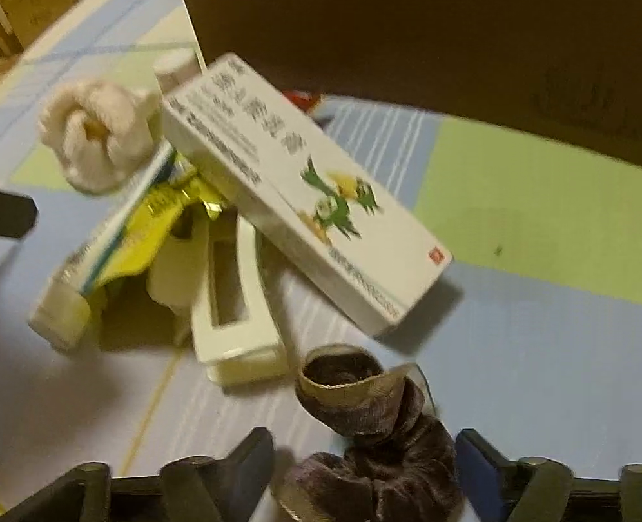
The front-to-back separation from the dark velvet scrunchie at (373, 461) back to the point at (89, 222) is 13.9 cm.
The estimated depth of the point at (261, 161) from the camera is 17.7 cm.
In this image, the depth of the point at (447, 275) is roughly 20.3 cm.
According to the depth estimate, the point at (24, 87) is 40.7 cm from the camera.
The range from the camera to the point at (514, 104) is 23.9 cm.
